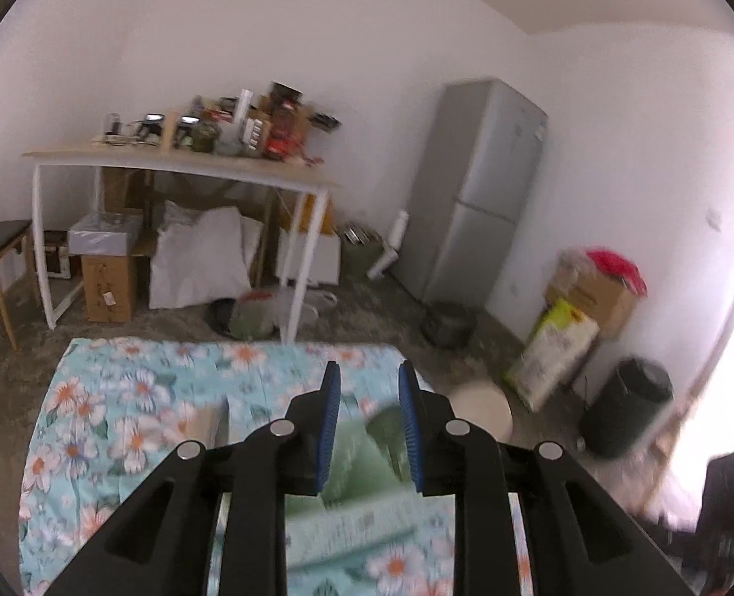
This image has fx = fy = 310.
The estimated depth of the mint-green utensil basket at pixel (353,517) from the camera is 0.169 meters.
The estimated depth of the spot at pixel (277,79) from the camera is 1.657 meters.
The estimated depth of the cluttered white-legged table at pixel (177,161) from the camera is 0.733 meters.
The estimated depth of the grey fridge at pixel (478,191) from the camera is 1.833 meters.
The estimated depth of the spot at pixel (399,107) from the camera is 2.002 meters.
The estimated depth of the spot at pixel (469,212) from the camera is 1.886 meters.
